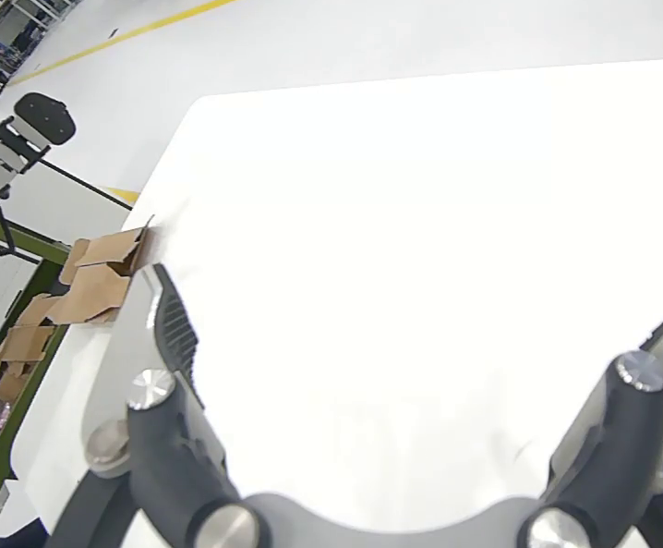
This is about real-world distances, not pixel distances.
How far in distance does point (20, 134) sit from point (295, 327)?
36.0cm

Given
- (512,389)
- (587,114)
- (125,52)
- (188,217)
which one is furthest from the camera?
(125,52)

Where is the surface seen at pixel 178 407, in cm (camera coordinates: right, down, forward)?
(-2.8, 2.4, 8.6)

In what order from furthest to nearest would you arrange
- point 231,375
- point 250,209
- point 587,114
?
point 250,209, point 231,375, point 587,114

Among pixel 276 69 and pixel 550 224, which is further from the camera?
pixel 276 69

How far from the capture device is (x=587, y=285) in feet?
0.889

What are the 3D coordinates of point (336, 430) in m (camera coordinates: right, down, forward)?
(0.002, 0.122, 0.360)

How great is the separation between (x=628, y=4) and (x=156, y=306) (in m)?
1.417

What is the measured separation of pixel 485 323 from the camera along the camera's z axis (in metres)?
0.310

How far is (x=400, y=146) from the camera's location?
1.401 feet

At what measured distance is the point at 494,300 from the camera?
1.021ft

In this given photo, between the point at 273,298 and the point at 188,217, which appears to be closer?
the point at 273,298

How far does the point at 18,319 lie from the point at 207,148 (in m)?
0.785

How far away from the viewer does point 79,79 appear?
144.48 inches

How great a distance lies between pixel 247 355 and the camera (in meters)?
0.454

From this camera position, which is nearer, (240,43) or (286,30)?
(286,30)

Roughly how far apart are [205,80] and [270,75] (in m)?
0.536

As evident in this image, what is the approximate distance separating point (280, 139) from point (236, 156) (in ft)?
0.254

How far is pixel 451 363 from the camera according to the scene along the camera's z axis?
0.317m

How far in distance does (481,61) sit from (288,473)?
129.0 cm

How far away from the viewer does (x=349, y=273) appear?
1.347 ft

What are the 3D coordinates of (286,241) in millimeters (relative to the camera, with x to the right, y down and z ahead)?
(-50, -35, 479)

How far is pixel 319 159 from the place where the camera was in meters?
0.498
